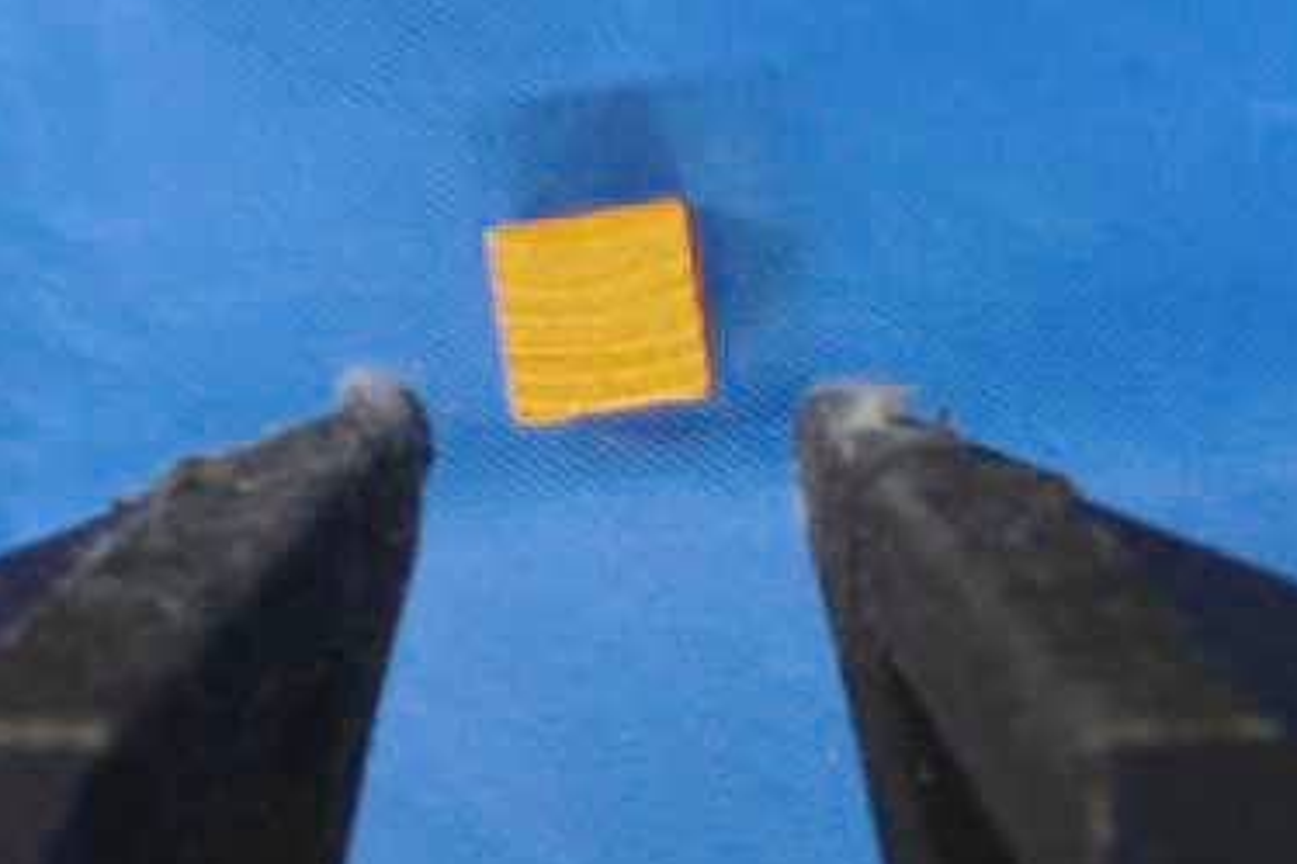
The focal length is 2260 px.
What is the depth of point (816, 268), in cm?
30.1
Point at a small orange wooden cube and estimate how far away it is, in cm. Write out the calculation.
Location: (598, 293)
Opposite edges: (501, 327), (700, 297)
Apparent size = √((700 - 501)² + (327 - 297)²) = 201 px
True size ≈ 2.5 cm
Distance from the camera = focal length · true size / apparent size = 2260 · 2.5 / 201 = 28.1 cm
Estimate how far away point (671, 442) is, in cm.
30.1
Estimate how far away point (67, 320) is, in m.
0.304
